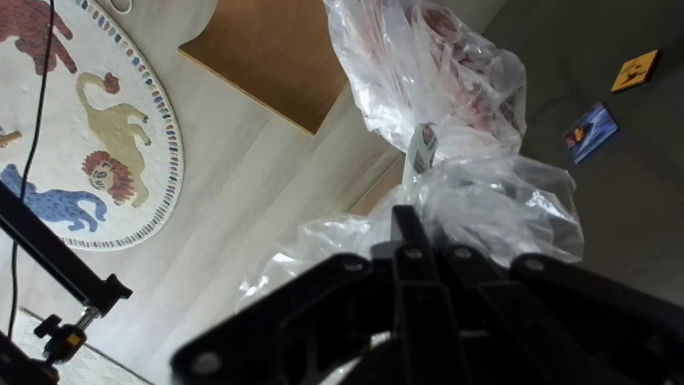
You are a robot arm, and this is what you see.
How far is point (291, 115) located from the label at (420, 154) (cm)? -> 81.6 cm
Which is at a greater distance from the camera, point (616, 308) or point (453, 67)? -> Looks like point (453, 67).
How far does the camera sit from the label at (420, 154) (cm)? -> Close to 18.9 cm.
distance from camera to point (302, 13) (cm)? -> Around 94.7 cm.
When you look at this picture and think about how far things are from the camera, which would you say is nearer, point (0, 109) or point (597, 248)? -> Point (597, 248) is the nearer one.
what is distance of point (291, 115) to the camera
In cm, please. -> About 97.6 cm from the camera.
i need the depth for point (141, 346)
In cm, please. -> The depth is 250.0 cm.
